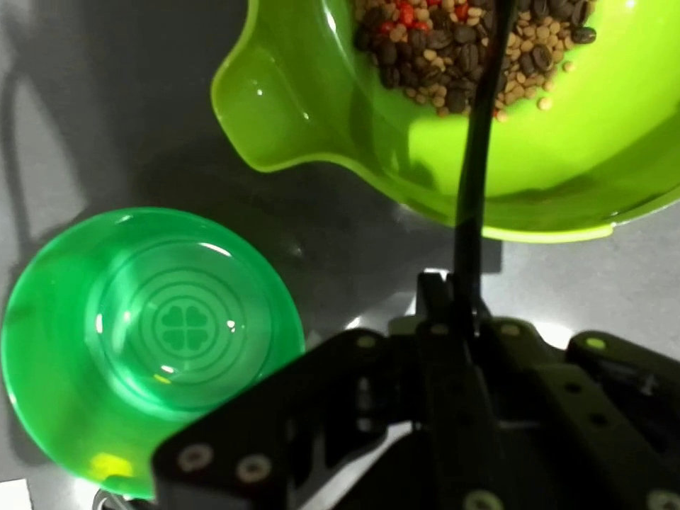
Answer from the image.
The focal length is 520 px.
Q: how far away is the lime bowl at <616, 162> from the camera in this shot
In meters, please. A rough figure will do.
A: Depth: 0.20m.
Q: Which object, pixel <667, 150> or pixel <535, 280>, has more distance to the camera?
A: That's pixel <535, 280>.
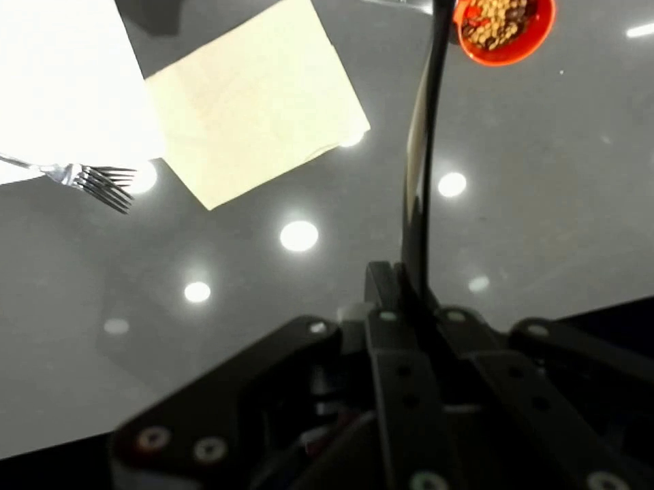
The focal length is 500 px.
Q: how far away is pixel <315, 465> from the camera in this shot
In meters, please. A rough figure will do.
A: Depth: 0.08m.
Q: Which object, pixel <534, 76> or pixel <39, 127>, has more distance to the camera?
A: That's pixel <534, 76>.
